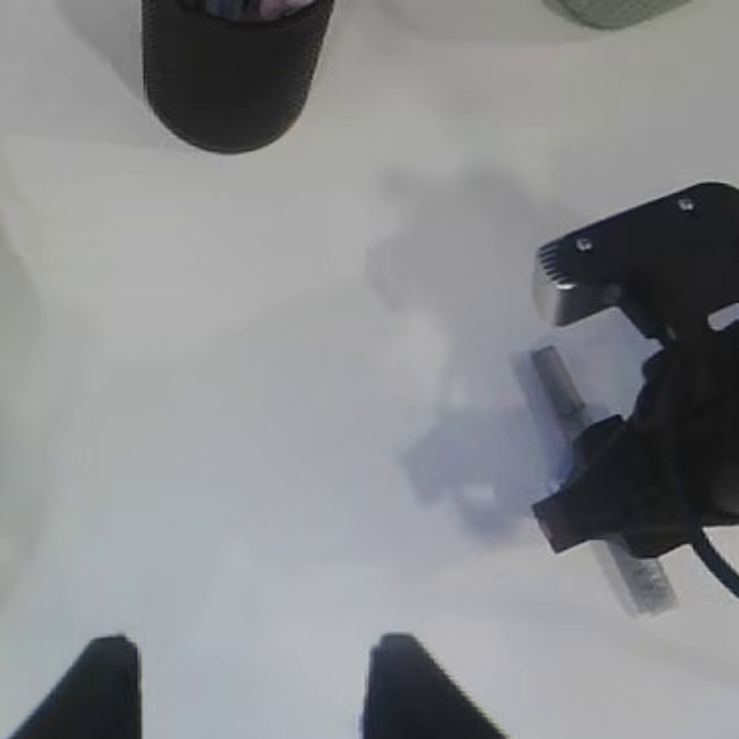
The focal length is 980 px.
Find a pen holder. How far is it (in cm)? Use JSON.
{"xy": [236, 70], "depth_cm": 39.9}
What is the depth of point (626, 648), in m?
0.443
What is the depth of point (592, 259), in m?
0.322
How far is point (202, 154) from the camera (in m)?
0.468
